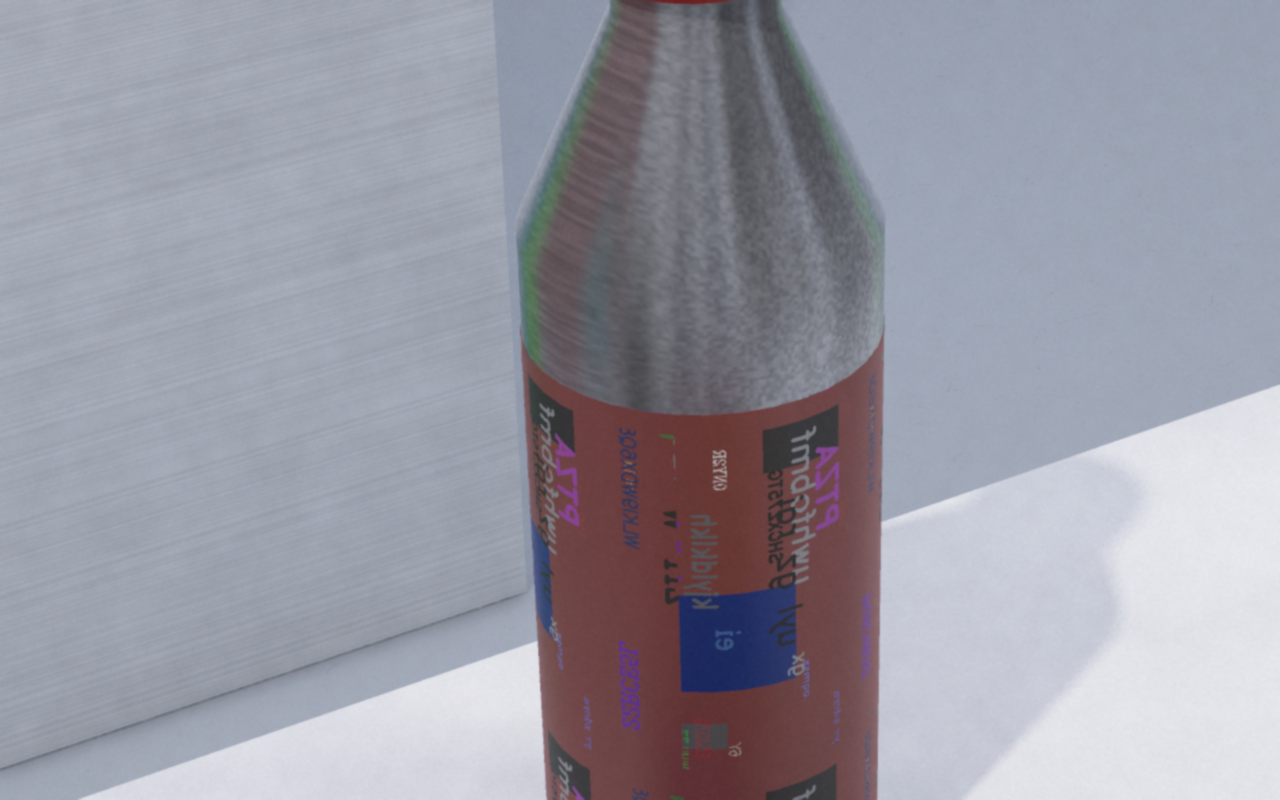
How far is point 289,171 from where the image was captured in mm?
1652

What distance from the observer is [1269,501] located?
0.634 metres

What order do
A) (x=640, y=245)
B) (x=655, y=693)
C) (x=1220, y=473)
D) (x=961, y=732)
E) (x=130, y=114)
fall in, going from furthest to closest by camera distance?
(x=130, y=114) > (x=1220, y=473) > (x=961, y=732) > (x=655, y=693) > (x=640, y=245)

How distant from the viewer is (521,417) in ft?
6.746

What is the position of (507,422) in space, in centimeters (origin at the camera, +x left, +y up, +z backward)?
(7.9, -1.3, -180.5)

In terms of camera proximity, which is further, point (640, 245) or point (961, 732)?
point (961, 732)

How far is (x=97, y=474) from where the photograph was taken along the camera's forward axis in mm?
1678

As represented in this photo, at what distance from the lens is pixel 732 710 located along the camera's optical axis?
0.488m

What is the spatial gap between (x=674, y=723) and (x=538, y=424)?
5.4cm

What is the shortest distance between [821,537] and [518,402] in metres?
1.600

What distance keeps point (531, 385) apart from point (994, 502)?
185mm

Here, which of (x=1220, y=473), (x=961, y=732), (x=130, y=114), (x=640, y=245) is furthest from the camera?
(x=130, y=114)

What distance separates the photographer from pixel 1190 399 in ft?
6.731

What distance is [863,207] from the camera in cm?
46.3

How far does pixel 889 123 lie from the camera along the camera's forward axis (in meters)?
2.430

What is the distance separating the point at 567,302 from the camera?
45.9 centimetres

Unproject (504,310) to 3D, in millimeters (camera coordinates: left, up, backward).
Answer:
(79, 52, -1767)

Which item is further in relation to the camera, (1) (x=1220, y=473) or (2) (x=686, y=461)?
(1) (x=1220, y=473)

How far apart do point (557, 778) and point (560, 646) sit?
3.0 centimetres

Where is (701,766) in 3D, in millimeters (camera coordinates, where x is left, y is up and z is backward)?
(-10, -60, -493)

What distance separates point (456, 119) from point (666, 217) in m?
1.254

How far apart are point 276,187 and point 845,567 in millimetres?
1199

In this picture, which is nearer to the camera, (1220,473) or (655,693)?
(655,693)
